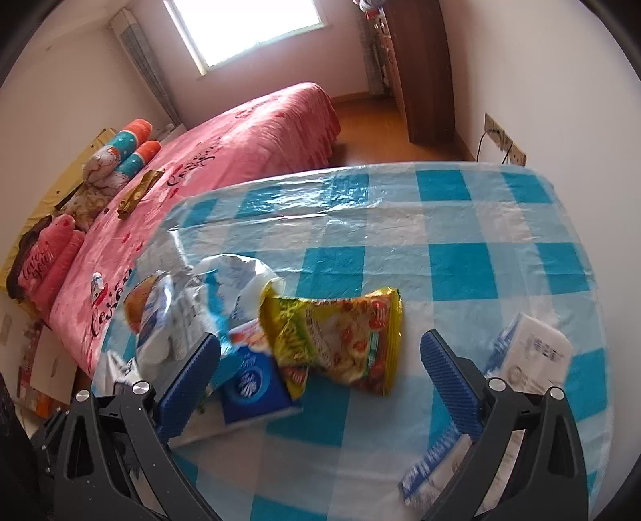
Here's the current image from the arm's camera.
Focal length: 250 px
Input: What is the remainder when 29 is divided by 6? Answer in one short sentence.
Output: The remainder is 5.
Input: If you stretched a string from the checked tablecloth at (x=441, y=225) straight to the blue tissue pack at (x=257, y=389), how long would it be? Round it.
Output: Looks like 8 in.
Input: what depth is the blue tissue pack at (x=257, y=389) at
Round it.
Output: The blue tissue pack at (x=257, y=389) sits about 6 in away.
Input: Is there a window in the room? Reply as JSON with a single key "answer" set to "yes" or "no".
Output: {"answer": "yes"}
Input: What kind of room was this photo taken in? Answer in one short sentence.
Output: It was taken in a bedroom.
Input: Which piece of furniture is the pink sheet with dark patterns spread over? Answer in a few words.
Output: The bed
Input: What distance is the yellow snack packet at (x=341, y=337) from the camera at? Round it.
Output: Estimated at 6 in.
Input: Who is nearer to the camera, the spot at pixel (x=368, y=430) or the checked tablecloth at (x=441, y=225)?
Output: The spot at pixel (x=368, y=430) is closest.
